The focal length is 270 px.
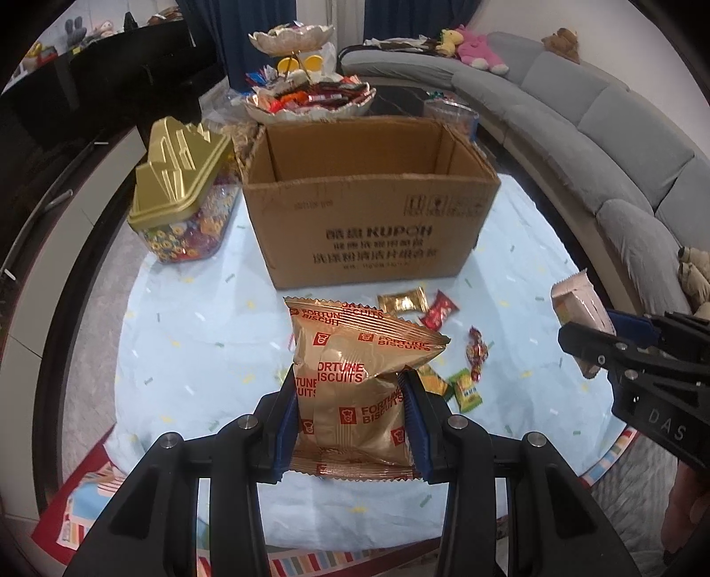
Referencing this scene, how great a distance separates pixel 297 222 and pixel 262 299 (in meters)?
0.127

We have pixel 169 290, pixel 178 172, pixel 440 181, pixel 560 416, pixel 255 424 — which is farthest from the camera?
pixel 169 290

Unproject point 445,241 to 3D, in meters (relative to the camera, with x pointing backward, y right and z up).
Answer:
(-0.273, 0.099, 0.064)

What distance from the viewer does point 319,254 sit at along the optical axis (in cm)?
27.5

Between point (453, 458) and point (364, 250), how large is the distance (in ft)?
0.762

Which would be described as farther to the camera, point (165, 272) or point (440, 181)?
point (165, 272)

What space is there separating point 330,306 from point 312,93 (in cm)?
52.5

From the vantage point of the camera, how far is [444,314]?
293mm

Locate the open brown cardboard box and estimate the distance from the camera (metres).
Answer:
[371,202], 0.221 metres

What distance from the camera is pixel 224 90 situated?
17.51 inches

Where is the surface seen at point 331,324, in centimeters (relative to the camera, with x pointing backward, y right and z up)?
(-10.8, -0.8, -0.9)

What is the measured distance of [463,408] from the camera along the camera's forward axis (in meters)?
0.246

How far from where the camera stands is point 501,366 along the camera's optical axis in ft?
0.901

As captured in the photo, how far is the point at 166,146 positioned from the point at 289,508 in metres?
0.447

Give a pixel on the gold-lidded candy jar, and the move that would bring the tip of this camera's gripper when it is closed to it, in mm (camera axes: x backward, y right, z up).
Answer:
(182, 195), offset (-143, -211, 166)

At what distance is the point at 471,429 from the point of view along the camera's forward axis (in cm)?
7.1

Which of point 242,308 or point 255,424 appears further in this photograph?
point 242,308

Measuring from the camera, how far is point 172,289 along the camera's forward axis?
0.327m

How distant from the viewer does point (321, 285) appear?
0.322 metres
